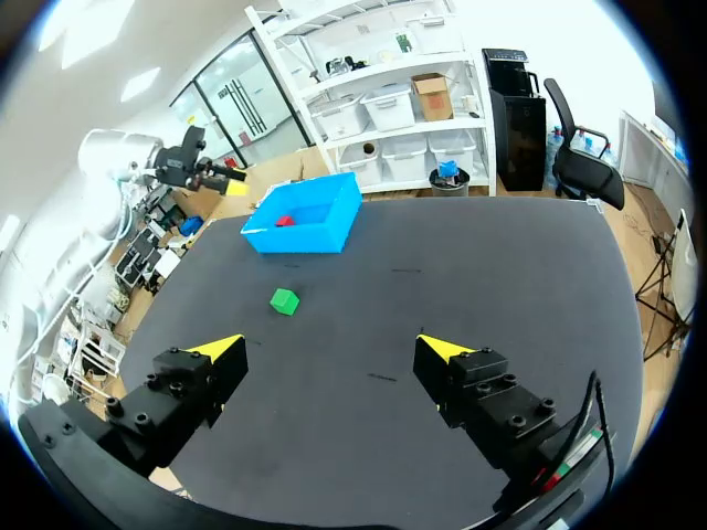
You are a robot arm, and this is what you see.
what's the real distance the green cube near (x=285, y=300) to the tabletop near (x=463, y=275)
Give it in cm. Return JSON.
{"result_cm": 26.6}
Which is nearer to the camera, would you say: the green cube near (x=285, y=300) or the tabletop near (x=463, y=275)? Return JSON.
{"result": "tabletop"}
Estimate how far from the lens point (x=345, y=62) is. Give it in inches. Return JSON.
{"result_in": 41.5}
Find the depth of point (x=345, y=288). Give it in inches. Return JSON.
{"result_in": 14.2}
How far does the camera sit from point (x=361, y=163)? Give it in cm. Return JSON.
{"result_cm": 149.9}
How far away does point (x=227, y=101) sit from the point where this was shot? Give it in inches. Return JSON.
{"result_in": 119.6}
